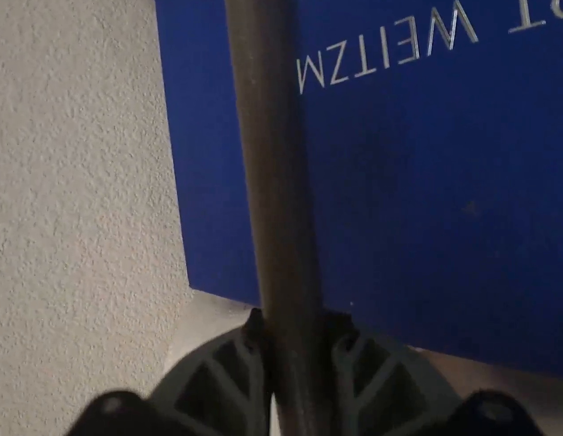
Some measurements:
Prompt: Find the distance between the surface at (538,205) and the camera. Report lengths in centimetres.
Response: 9.0cm.

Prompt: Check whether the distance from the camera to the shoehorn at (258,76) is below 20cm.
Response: Yes.

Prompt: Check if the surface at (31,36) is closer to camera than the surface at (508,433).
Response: No.

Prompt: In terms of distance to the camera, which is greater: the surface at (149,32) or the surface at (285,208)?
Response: The surface at (149,32).

